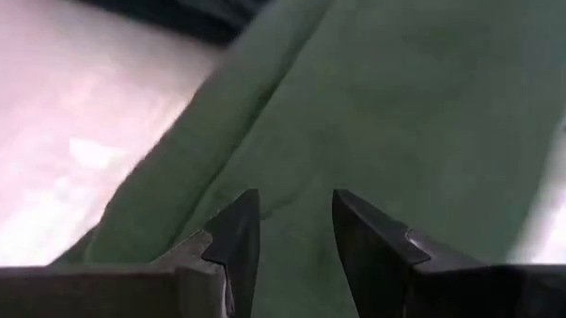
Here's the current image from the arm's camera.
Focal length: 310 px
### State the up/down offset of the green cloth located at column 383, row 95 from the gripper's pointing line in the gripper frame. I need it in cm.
up: 2.9

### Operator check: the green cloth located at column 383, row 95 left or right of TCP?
right

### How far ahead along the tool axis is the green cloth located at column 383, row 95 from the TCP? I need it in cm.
6.5

